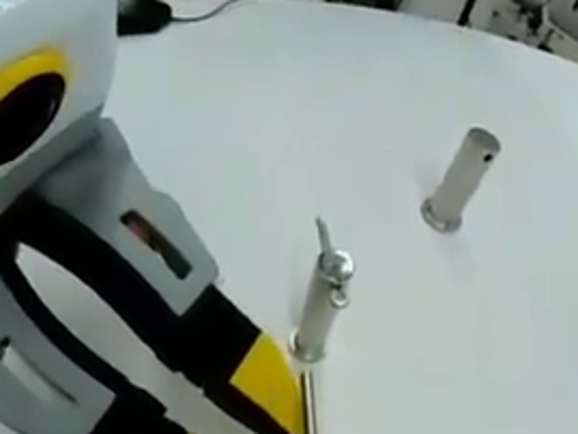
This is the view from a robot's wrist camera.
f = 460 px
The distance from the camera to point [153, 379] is 18 cm.
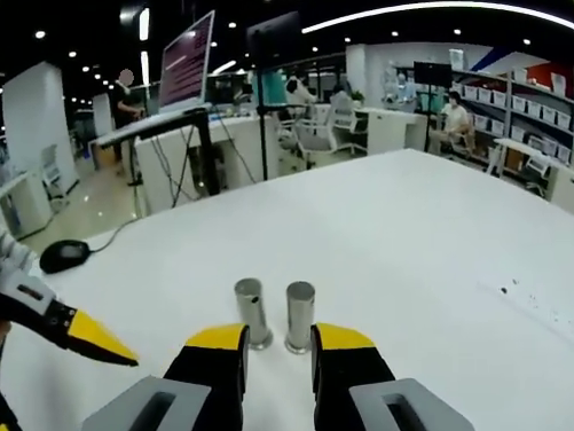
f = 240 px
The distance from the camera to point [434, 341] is 16 cm.
